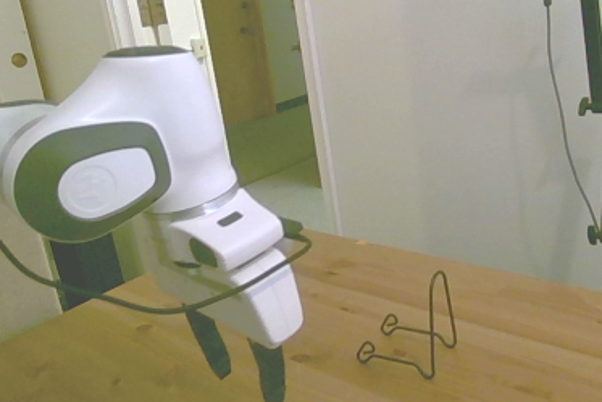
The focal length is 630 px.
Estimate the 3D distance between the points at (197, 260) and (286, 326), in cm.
9.3
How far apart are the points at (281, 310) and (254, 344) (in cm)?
6.6
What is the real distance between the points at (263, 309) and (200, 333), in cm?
16.5
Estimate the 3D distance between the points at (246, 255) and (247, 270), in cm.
1.5
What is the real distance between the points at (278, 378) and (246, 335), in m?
0.06
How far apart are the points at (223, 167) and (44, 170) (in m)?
0.15
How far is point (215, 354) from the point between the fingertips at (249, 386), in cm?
4.9
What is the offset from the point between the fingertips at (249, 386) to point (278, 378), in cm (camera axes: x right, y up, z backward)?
3.5, 2.4, 4.4
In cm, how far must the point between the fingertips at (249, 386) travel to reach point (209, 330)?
7.0
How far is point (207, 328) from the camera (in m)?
0.64
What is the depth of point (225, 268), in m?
0.50
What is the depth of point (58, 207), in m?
0.44
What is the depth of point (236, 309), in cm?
54.9
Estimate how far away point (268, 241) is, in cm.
52.2
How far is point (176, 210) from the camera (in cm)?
52.4
